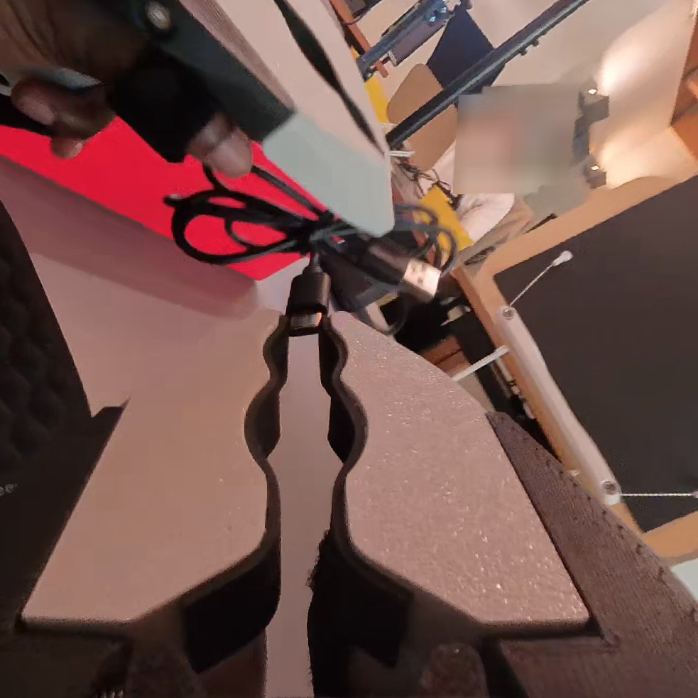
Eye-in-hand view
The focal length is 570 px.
Can you tell how far point (418,471) is from the camera (cm)?
Answer: 8.4 cm
Q: distance between point (427,7) and point (434,58) (cm)?
Answer: 122.4 cm
Which one's further back, point (380,98) or point (427,7)?
Answer: point (380,98)
Which is nearer in depth, point (434,58) or point (635,307)?
Answer: point (635,307)
depth from camera for point (574,253)
Use cm.
Answer: 62.0 cm
